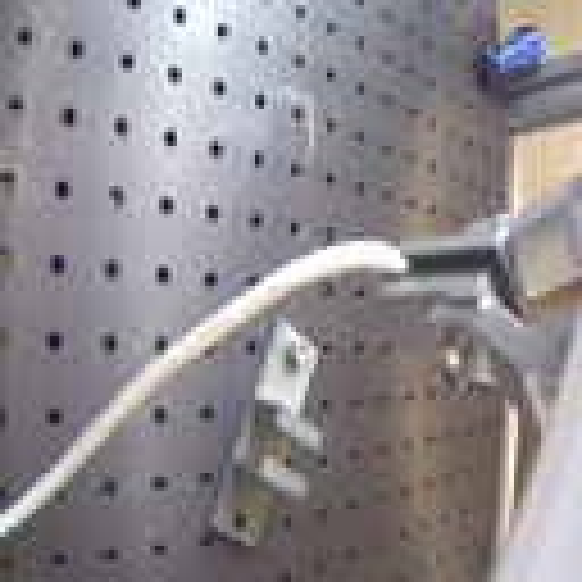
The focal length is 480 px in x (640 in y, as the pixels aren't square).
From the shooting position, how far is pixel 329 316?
0.923ft

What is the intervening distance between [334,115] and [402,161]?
64mm

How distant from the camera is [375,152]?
307 mm

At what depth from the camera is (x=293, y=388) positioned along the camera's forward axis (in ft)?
0.86

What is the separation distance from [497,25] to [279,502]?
1.330ft

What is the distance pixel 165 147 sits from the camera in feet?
0.73

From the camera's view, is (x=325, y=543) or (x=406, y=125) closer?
(x=325, y=543)

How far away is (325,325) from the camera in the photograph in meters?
0.28

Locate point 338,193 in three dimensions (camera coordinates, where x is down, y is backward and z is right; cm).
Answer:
(-4.6, -28.7, 2.6)

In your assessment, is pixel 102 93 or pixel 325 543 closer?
pixel 102 93

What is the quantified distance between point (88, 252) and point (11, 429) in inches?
2.70

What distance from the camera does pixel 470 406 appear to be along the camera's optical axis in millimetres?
369

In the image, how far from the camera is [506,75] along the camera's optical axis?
41.1 centimetres

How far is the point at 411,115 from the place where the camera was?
33.5cm

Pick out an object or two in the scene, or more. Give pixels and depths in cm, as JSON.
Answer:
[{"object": "fixture", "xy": [270, 443], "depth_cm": 24.8}]

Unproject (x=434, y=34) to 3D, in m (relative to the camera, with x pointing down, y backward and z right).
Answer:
(-0.157, -0.351, 0.111)

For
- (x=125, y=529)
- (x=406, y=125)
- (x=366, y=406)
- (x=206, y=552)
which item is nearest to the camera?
(x=125, y=529)

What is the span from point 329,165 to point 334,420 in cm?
11.5
